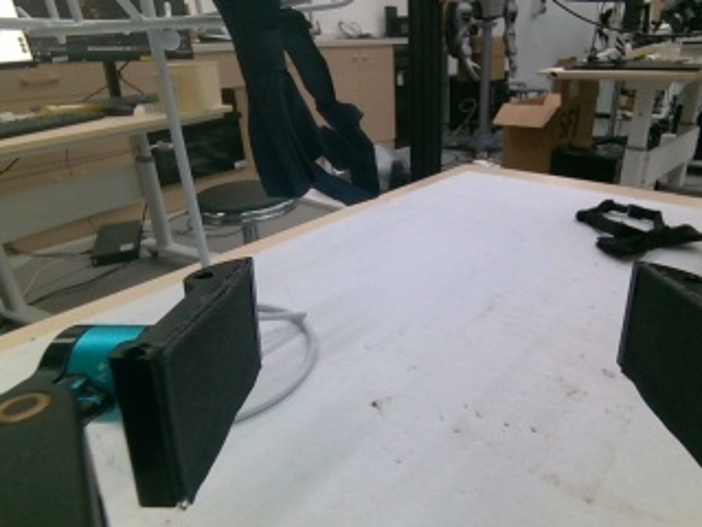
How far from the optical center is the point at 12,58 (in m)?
1.480

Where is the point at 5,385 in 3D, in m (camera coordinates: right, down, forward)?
(-0.221, 0.078, 0.325)

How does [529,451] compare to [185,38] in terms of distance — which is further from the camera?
[185,38]

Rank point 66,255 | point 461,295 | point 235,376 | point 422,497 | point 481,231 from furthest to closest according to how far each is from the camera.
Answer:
point 66,255 > point 481,231 > point 461,295 > point 422,497 > point 235,376

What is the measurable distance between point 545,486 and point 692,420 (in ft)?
0.549

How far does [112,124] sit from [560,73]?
166.2 cm

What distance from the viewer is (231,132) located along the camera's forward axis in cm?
294.7

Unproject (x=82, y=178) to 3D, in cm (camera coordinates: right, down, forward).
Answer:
(-95.0, -30.0, 177.4)

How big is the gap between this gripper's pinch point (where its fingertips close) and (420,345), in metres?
0.222

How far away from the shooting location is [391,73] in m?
3.553

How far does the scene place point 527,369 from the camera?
293 mm

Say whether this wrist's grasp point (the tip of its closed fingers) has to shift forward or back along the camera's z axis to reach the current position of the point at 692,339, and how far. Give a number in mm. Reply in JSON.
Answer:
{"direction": "back", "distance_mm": 39}

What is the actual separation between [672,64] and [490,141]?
1.808 meters

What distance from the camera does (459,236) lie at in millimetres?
501

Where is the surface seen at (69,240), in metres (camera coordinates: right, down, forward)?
(-1.352, -0.111, 2.412)

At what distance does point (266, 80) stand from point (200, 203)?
1297mm

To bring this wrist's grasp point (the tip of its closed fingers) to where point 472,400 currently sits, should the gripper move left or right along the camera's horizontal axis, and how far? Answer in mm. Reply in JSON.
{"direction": "right", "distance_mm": 52}

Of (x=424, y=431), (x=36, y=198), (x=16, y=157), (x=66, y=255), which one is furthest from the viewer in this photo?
(x=66, y=255)

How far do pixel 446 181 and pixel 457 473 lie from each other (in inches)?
20.28

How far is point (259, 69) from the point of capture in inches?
7.70

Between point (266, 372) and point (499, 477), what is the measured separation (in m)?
0.158

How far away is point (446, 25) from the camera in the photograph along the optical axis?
11.360 feet

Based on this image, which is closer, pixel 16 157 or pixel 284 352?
pixel 284 352

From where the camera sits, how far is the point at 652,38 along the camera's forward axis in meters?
2.160

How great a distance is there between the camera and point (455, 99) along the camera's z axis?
148.61 inches

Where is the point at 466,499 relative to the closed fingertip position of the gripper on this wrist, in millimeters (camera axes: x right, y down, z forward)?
(33, 101, 103)

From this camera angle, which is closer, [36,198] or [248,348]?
[248,348]
